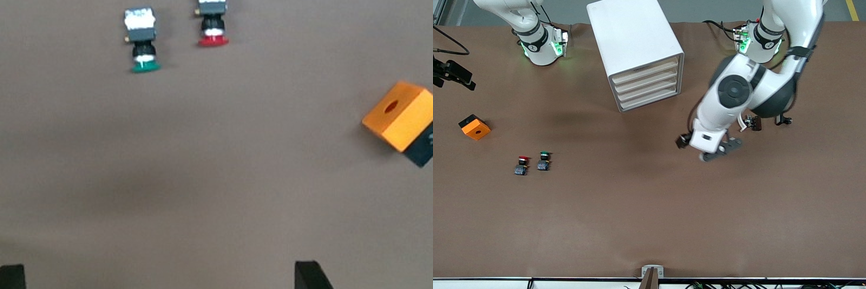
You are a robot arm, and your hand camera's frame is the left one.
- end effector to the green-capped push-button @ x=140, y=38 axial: 421mm.
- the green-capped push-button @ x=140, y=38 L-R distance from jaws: 48mm to the left.
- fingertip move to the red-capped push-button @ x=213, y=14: 41mm to the right / 123mm up / 419mm forward.
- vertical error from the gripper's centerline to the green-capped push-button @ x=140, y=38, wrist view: 94mm up.
